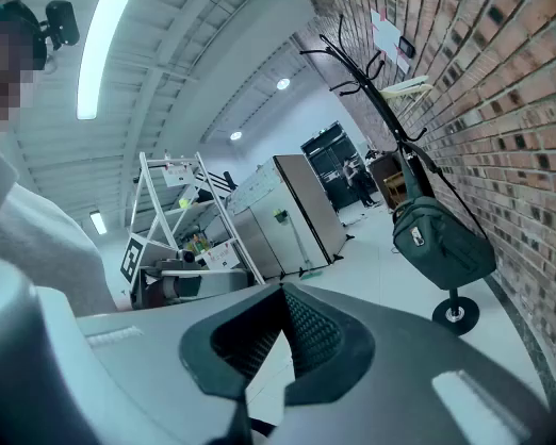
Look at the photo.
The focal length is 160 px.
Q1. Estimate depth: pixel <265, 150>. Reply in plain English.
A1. Depth: 6.32 m.

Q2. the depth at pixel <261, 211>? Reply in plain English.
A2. Roughly 2.61 m from the viewpoint.

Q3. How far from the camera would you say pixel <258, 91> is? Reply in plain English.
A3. Looks like 4.89 m.

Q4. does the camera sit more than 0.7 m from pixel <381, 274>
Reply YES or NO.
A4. YES

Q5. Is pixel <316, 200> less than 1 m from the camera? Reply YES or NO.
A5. NO

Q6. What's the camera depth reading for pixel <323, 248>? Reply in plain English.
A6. It's about 2.25 m away.

